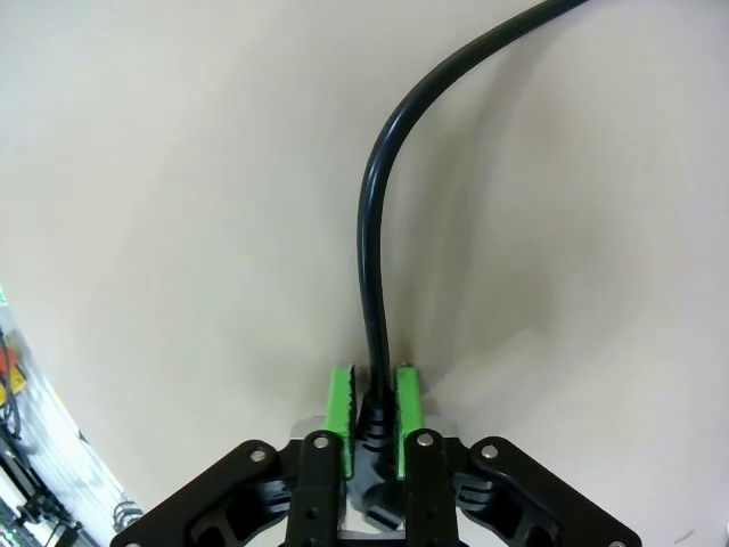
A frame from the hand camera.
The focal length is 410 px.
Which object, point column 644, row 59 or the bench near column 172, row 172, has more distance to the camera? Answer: Comparing how far point column 644, row 59 and the bench near column 172, row 172 are from the camera, the farther is the bench near column 172, row 172.
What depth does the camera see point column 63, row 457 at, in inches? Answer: The depth of point column 63, row 457 is 19 inches.
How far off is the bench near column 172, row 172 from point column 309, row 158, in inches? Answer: The segment joining point column 309, row 158 and the bench near column 172, row 172 has a length of 2 inches.
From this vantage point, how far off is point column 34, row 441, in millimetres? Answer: Point column 34, row 441 appears at a camera distance of 489 millimetres.
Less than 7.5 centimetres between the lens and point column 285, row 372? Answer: No
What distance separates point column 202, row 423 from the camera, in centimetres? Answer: Point column 202, row 423 is at a depth of 19 centimetres.
